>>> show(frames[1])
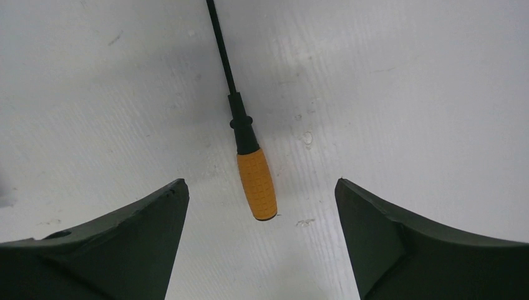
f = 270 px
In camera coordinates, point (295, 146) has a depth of 21 cm.
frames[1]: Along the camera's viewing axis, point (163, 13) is 17 cm out.
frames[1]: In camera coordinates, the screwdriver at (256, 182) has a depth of 20 cm.
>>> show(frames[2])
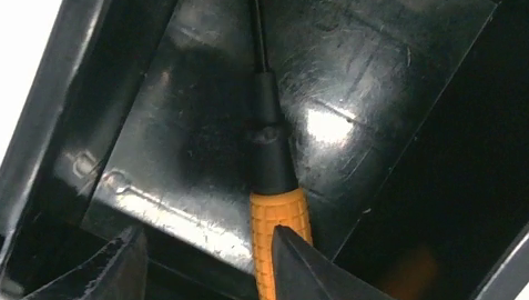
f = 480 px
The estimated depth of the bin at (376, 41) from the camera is 18 cm.
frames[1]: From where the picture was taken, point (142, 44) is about 17 cm away.
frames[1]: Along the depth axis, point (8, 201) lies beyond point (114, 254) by 14 cm.
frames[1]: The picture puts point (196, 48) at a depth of 18 cm.
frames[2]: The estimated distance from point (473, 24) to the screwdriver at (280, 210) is 10 cm.
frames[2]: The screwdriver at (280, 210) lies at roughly 19 cm from the camera.
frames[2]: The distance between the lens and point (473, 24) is 18 cm.
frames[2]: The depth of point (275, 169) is 18 cm.
